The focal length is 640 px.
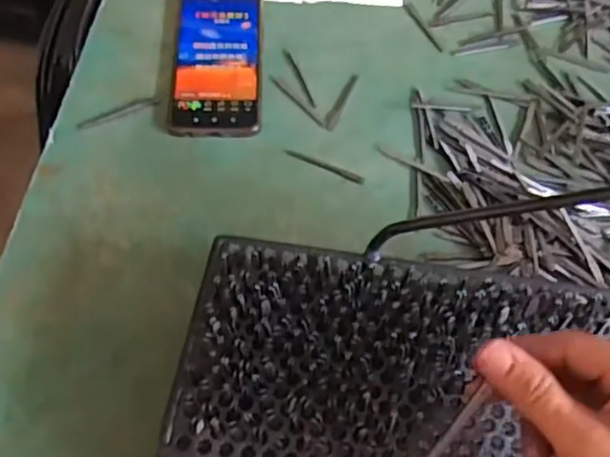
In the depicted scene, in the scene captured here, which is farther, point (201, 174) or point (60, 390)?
point (201, 174)

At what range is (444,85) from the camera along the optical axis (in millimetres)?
565

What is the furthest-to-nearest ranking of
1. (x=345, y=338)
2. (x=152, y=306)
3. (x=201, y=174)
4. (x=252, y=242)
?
(x=201, y=174) > (x=152, y=306) > (x=252, y=242) > (x=345, y=338)

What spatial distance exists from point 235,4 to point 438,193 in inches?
10.42

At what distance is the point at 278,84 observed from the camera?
0.556 m

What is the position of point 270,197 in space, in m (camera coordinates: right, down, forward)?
(-0.027, -0.025, 0.504)

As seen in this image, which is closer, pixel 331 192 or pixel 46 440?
pixel 46 440

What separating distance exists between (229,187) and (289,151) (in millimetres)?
59

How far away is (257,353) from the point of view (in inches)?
14.48

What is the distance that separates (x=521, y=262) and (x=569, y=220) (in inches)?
1.96

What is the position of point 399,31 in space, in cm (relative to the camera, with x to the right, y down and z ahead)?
(9.0, -18.7, 59.9)

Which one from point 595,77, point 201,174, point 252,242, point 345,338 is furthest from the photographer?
point 595,77

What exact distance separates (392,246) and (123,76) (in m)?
0.280

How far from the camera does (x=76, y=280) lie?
45.9 centimetres

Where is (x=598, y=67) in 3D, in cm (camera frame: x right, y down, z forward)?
(27.3, -15.0, 57.8)

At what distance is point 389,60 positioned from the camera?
57.8 centimetres

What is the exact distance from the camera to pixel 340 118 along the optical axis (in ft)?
1.780

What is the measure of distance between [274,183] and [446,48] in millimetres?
221

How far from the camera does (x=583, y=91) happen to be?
0.565 m

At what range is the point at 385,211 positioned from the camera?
501mm

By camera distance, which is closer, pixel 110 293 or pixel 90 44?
pixel 110 293

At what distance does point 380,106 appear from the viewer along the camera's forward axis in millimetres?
551

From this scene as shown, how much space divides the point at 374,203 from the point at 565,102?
0.198 meters
